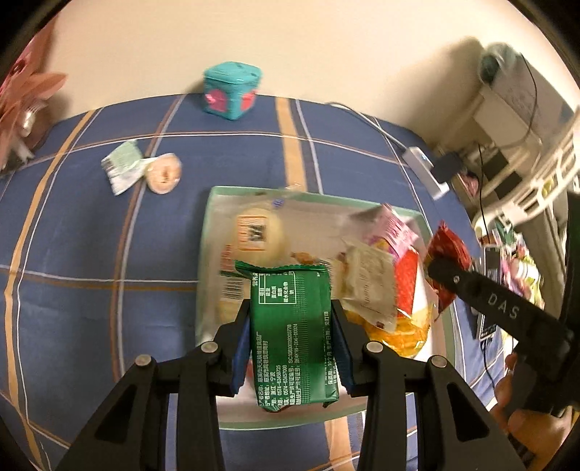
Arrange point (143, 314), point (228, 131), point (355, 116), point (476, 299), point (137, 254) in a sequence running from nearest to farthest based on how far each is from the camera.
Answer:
1. point (476, 299)
2. point (143, 314)
3. point (137, 254)
4. point (228, 131)
5. point (355, 116)

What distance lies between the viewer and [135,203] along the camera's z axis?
0.719ft

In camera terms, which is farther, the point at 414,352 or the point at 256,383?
the point at 414,352

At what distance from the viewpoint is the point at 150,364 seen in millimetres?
62

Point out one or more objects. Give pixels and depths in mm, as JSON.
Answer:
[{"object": "green packet", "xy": [293, 333], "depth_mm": 98}]

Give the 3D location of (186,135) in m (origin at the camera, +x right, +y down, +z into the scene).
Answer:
(-0.154, -0.172, 0.281)

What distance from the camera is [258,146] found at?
0.299 meters

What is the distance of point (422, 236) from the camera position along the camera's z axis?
287 mm

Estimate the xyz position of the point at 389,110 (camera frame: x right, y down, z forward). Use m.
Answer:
(0.252, -0.345, 0.438)

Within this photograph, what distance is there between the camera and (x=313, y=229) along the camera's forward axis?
25.9cm

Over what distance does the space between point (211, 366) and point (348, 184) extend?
0.987 feet

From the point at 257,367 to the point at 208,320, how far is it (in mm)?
82

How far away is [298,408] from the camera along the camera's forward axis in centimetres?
17.8

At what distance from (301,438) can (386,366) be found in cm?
17.3

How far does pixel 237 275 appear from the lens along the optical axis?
186mm

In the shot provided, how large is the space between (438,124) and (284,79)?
454mm

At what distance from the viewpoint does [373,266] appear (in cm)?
21.4

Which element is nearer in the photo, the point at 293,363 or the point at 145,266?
the point at 293,363
